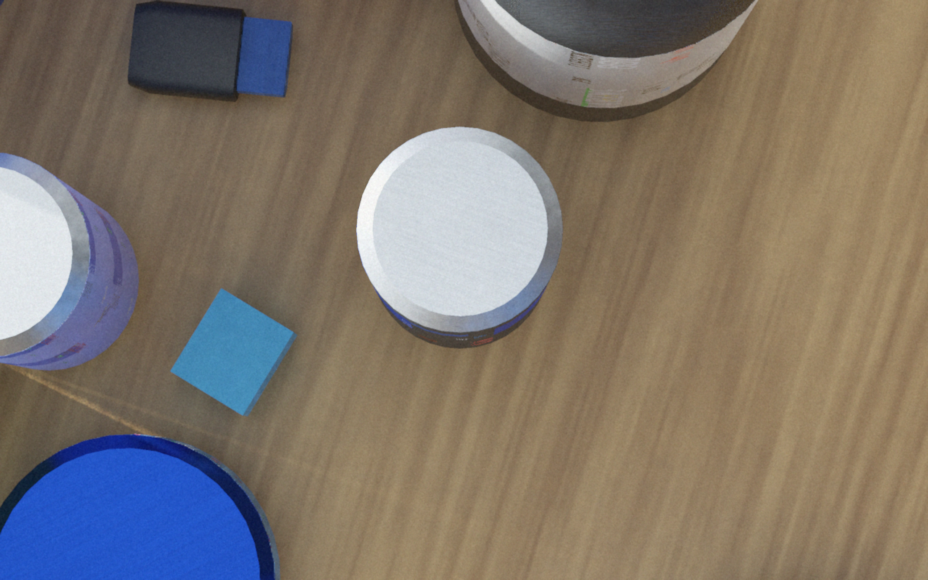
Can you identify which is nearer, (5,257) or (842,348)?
(5,257)

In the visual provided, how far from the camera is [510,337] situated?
37.63 inches

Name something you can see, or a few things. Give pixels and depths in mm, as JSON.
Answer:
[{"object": "block", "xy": [233, 352], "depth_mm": 933}, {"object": "can", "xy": [460, 235], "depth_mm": 823}]

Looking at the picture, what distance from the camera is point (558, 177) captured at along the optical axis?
0.958 m

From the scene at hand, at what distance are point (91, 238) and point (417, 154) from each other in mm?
88

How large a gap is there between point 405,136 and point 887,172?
144 millimetres

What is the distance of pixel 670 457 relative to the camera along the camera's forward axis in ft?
3.130

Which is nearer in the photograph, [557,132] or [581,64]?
[581,64]

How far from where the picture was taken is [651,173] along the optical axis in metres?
0.958

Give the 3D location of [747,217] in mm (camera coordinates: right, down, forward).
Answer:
(84, -22, 958)

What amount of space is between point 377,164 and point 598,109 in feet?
0.242

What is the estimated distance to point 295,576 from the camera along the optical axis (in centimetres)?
95.2

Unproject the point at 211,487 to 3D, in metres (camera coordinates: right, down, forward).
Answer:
(-0.072, 0.057, 0.919)

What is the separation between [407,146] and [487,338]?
90 mm

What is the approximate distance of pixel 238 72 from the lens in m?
0.946

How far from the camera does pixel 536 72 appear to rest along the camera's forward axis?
876 mm

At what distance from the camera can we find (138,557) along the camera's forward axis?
0.918 meters
